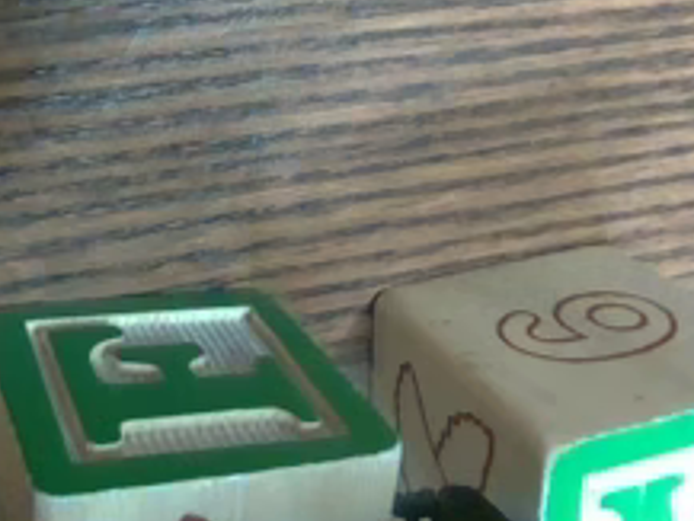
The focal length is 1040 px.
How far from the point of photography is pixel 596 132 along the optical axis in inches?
4.64

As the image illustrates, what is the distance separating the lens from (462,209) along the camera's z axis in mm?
114

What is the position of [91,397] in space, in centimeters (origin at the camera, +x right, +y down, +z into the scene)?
(-2.2, 1.2, 8.6)

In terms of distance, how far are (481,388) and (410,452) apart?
0.01 m

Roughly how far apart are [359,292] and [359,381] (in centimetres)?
1.1

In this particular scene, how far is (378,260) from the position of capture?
11.2cm

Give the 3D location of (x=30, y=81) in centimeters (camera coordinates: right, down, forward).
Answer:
(-2.8, -1.6, 8.8)

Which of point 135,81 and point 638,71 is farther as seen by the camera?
point 638,71

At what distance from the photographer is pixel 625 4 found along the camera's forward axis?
113mm

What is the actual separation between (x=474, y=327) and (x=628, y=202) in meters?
0.03

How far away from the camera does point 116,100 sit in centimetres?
9.2

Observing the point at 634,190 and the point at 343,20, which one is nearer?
the point at 343,20

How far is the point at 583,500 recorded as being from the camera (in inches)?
3.70

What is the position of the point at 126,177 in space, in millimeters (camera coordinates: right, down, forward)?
(-21, -8, 96)

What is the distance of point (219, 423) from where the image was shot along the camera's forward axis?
0.281ft

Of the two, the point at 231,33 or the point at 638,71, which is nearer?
the point at 231,33

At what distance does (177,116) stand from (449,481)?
0.143 feet

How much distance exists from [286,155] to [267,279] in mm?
13

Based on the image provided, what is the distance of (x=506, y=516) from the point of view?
0.10 m

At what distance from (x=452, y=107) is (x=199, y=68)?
1.09 inches

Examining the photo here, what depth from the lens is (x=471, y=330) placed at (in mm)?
107
